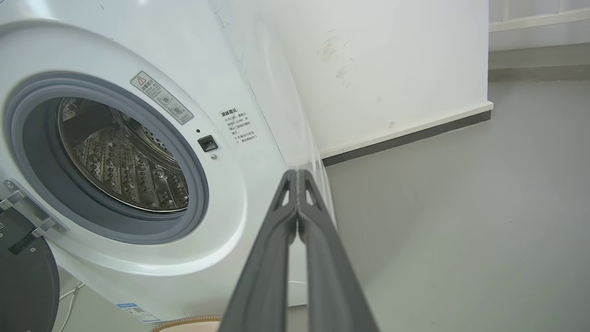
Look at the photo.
Of pixel (80, 218) and pixel (543, 72), is the latter farther from the camera? (yes/no) Yes.
How far would I have to move to get from pixel (417, 15) to pixel (543, 72) in a straight line, in metres? Digits only. 0.742
Estimate the camera's range to pixel (120, 158). [metres] Digits only. 0.707
Looking at this photo, is pixel (203, 181) or pixel (399, 56) farther from where the picture was taken? pixel (399, 56)
So how far away from us is pixel (419, 272) in this picture, in metres? Digits only. 0.546
